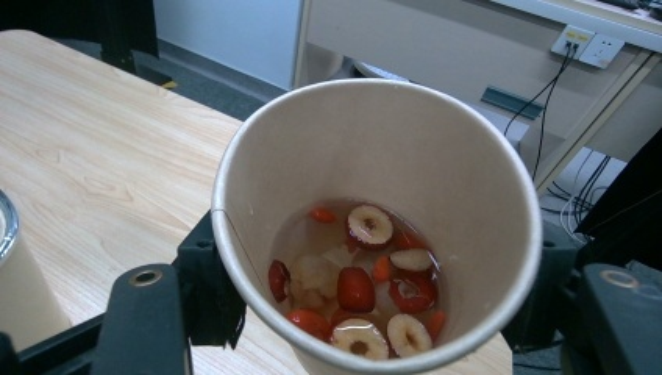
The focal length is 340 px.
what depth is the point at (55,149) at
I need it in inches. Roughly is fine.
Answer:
15 in
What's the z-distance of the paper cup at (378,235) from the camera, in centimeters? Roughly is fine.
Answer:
12 cm
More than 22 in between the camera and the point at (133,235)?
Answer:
No
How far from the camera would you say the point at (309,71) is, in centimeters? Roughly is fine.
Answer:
167 cm
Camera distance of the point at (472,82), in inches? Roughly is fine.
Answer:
51 in
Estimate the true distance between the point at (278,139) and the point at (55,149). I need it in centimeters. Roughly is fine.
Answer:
40 cm
